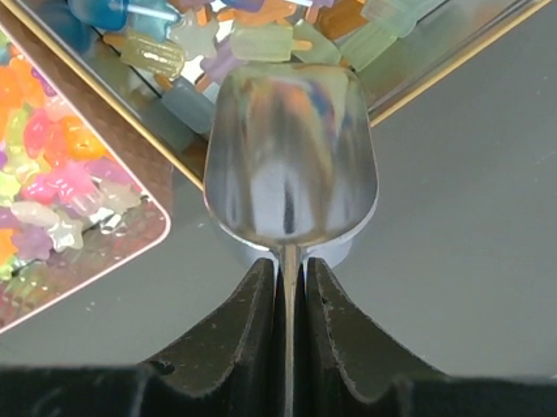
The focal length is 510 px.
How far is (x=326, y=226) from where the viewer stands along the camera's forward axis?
6.70 inches

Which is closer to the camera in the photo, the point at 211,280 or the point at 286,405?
the point at 286,405

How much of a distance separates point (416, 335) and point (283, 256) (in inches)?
10.64

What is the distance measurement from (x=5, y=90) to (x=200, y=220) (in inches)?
4.51

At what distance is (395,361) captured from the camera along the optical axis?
0.076 meters

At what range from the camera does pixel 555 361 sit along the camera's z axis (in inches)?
17.62

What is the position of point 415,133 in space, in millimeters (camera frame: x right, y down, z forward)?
(76, -42, 281)

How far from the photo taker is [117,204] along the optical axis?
26.0 centimetres

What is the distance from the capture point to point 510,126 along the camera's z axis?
290mm

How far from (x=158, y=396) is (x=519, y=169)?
315mm

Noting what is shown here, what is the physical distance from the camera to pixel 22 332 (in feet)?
1.025

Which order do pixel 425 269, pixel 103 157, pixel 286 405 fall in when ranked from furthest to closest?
pixel 425 269, pixel 103 157, pixel 286 405

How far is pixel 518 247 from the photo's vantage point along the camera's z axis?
13.82 inches

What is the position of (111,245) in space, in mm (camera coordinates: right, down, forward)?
(-80, 18, 251)

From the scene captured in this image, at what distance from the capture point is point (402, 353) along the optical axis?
0.264 ft

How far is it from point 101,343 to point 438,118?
0.246 meters

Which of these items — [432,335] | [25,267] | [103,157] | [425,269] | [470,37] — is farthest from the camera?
[432,335]

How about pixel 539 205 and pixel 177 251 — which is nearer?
pixel 177 251

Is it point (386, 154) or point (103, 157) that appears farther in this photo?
point (386, 154)

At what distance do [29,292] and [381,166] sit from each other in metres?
0.196

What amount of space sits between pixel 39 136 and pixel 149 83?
0.179 feet

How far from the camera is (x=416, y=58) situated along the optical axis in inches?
8.60

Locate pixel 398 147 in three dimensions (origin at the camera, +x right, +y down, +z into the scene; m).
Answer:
(0.067, -0.035, 0.284)
